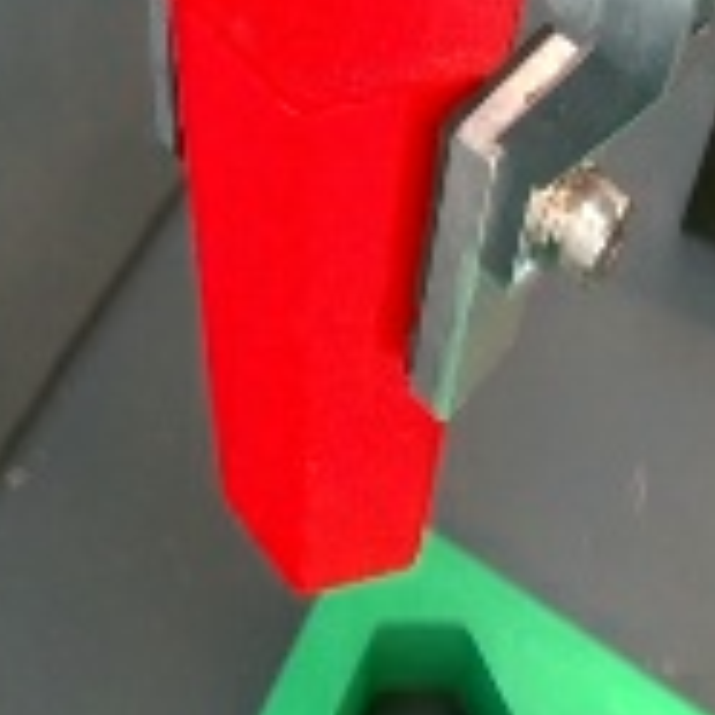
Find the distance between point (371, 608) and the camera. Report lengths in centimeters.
That's 29 centimeters.
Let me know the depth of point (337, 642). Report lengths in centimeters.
Point (337, 642) sits about 29 centimeters away.
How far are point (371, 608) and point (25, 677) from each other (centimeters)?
The distance is about 14 centimeters.
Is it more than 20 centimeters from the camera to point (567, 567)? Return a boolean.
True
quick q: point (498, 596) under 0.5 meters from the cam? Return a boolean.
True
